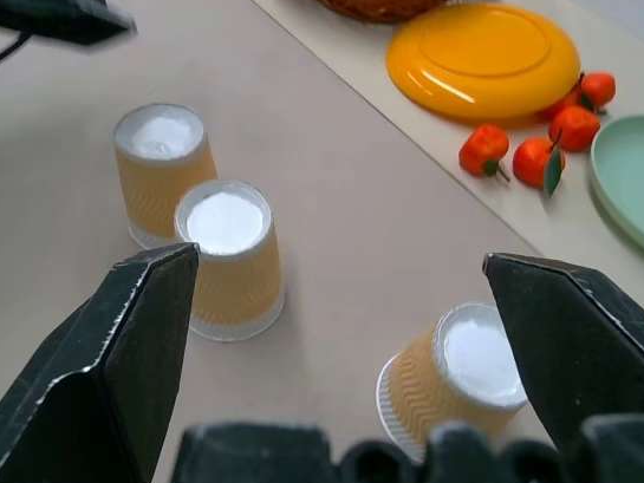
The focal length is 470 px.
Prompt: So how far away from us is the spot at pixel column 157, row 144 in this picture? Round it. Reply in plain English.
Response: Looking through the camera, the spot at pixel column 157, row 144 is about 27 centimeters away.

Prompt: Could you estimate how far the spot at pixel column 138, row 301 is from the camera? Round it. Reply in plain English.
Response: The z-distance from the camera to the spot at pixel column 138, row 301 is 7 centimeters.

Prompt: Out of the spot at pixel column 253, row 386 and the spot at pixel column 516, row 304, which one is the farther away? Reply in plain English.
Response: Seen from the camera, of the spot at pixel column 253, row 386 and the spot at pixel column 516, row 304 the further one is the spot at pixel column 253, row 386.

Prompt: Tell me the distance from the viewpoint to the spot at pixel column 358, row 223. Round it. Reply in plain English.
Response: The z-distance from the camera to the spot at pixel column 358, row 223 is 36 centimeters.

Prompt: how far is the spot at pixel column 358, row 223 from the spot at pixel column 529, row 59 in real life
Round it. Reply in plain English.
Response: The real-world distance between the spot at pixel column 529, row 59 and the spot at pixel column 358, row 223 is approximately 25 centimeters.

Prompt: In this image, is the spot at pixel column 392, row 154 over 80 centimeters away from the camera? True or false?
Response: false

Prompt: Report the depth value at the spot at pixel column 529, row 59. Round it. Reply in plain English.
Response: The picture puts the spot at pixel column 529, row 59 at a depth of 44 centimeters.

